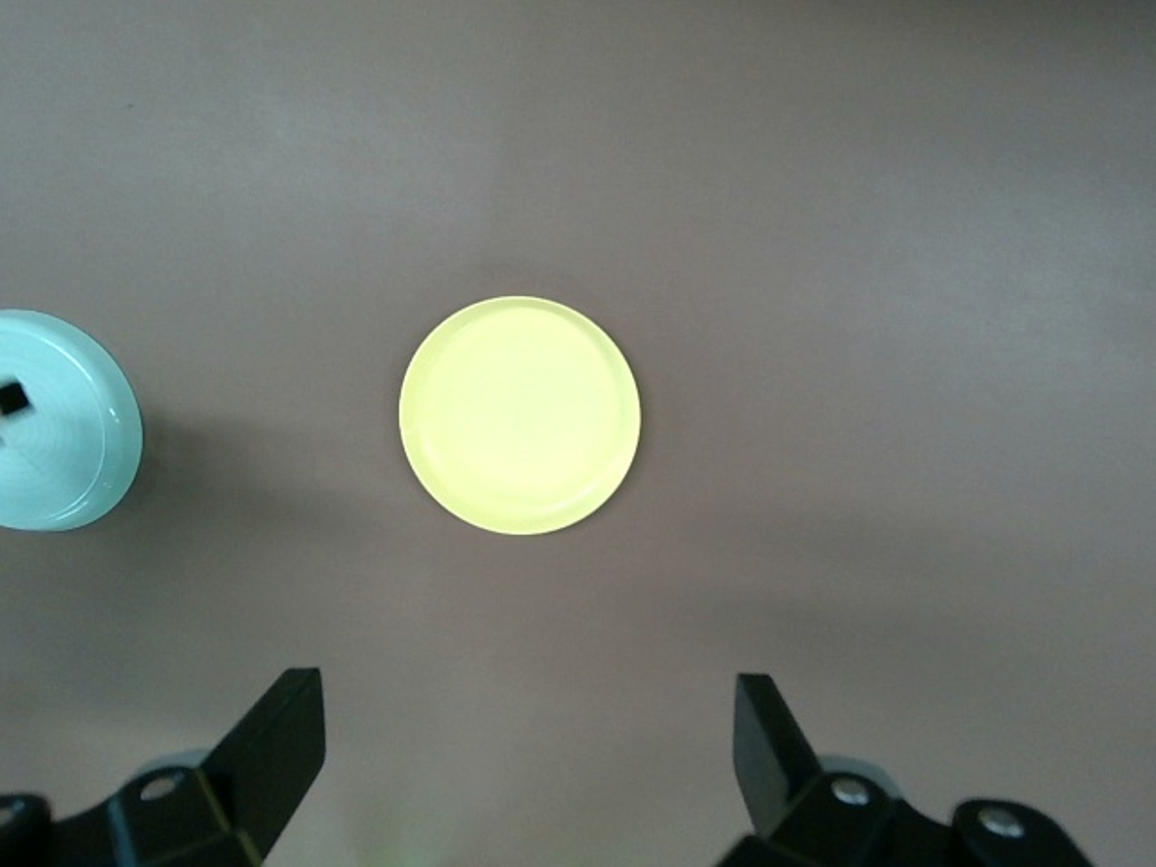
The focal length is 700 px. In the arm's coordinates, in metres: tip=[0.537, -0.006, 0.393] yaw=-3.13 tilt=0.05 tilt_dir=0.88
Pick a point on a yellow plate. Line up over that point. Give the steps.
Yellow plate: at (519, 414)
Where the gripper would land: (580, 434)
Offset right in the picture ≈ -0.048 m
Offset up in the picture ≈ 0.016 m
Picture right, in the arm's axes = (cos(yaw), sin(yaw)) = (cos(-3.13), sin(-3.13)) = (-1.000, -0.012)
Picture up, in the arm's axes = (-sin(yaw), cos(yaw)) = (0.012, -1.000)
Move = offset right × picture right + offset up × picture up = -0.048 × (-1.000, -0.012) + 0.016 × (0.012, -1.000) = (0.048, -0.015) m
Goal = tip + move = (0.537, -0.006) + (0.048, -0.015) = (0.585, -0.021) m
Length of the move = √(0.048² + (-0.015)²) = 0.050 m
Lined up before the move (within 0.02 m)? 0.050 ≥ 0.02, so no
